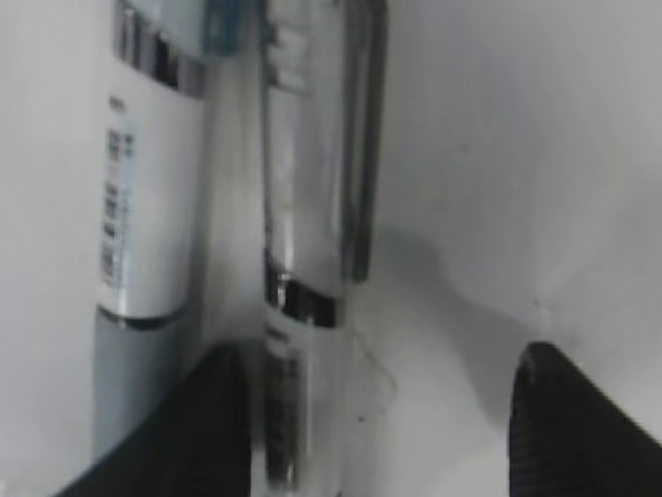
What about the pen at (323, 3), within 0.11 m of the jaw tips? yes
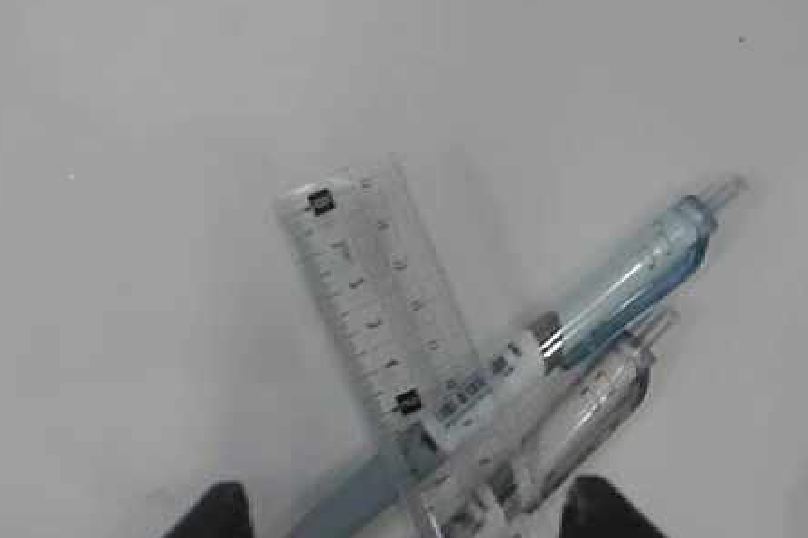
What about the ruler, within 0.051 m of the jaw tips? no
